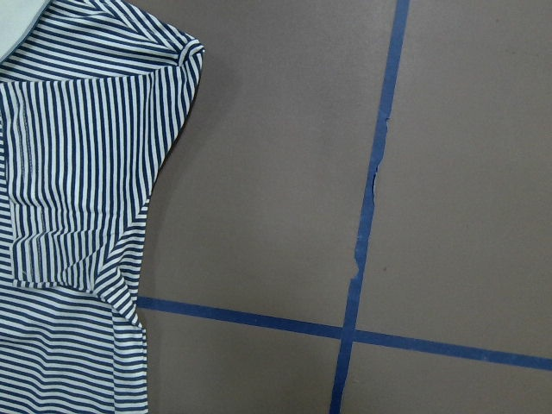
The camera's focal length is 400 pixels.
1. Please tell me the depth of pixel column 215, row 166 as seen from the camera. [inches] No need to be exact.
About 13 inches
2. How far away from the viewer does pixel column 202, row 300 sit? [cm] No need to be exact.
About 32 centimetres
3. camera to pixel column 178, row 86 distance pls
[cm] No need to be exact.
About 32 centimetres
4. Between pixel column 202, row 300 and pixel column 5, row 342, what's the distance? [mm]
About 162 millimetres
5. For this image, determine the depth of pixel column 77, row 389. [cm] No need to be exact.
About 32 centimetres
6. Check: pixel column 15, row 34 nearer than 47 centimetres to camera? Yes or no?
Yes
